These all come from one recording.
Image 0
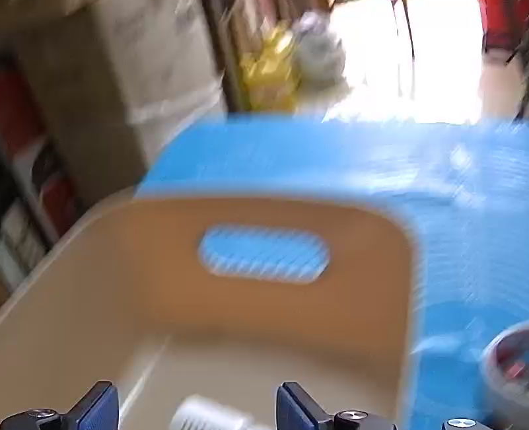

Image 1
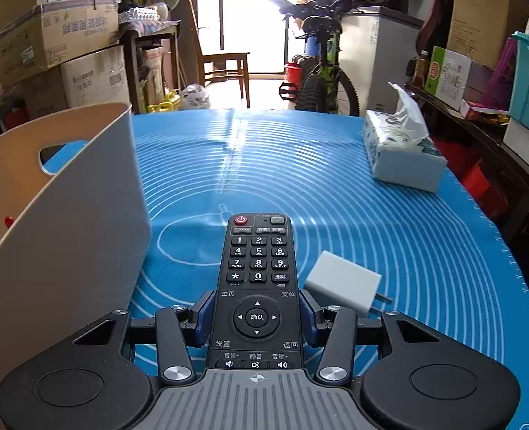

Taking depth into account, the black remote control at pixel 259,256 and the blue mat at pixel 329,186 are 17cm apart.
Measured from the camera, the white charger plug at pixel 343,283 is 16cm away.
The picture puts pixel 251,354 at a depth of 9cm.
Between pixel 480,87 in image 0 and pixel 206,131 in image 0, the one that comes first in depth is pixel 206,131 in image 0.
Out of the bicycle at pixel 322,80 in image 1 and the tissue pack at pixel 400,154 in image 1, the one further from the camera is the bicycle.
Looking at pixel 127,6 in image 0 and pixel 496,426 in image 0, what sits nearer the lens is pixel 496,426 in image 0.
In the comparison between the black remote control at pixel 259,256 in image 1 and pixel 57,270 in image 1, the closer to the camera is pixel 57,270 in image 1.
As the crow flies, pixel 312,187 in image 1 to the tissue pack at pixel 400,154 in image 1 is 11cm.
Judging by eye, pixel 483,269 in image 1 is 19cm from the camera.
